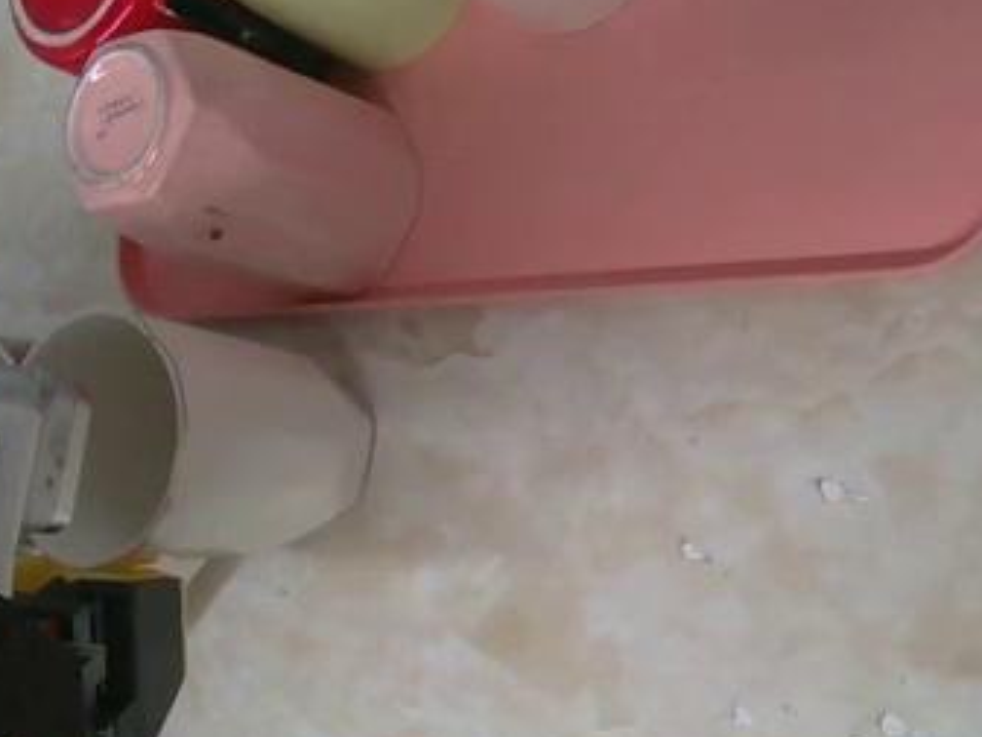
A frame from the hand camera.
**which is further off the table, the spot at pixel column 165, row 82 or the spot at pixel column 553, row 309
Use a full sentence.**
Of the spot at pixel column 165, row 82 and the spot at pixel column 553, row 309, the spot at pixel column 165, row 82 is higher.

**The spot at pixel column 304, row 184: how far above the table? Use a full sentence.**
Relative to the table, the height of the spot at pixel column 304, row 184 is 2.5 inches.

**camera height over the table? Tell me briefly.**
The camera is 14.2 inches above the table.

